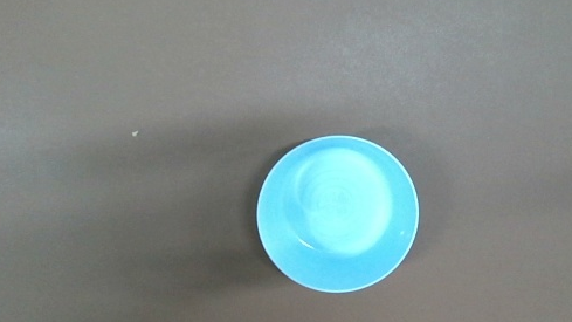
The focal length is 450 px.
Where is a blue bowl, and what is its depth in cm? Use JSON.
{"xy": [336, 213], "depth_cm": 37.5}
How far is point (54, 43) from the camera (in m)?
0.34
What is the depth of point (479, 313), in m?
0.41
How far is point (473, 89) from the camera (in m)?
0.36
